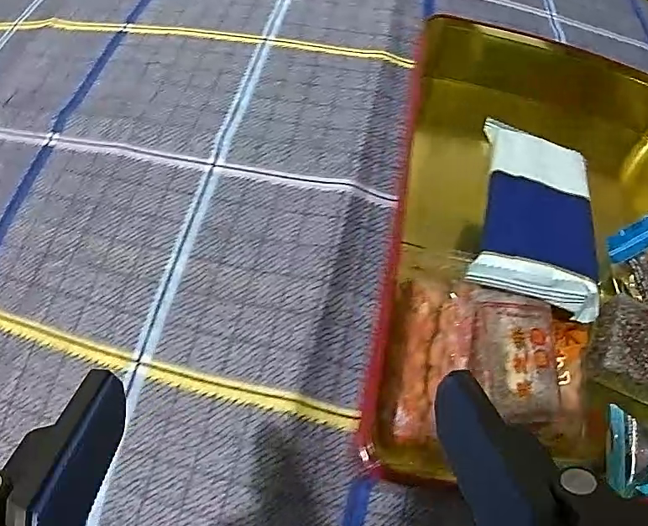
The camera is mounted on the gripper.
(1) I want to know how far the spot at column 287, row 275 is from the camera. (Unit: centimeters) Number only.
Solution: 23
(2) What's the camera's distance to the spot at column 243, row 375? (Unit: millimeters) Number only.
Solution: 210
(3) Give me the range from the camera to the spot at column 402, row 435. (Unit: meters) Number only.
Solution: 0.18
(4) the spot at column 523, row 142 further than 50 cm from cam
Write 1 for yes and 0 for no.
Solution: 0
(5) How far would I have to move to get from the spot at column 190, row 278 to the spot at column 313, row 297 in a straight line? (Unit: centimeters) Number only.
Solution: 6
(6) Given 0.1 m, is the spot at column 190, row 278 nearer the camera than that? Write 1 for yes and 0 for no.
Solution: 0
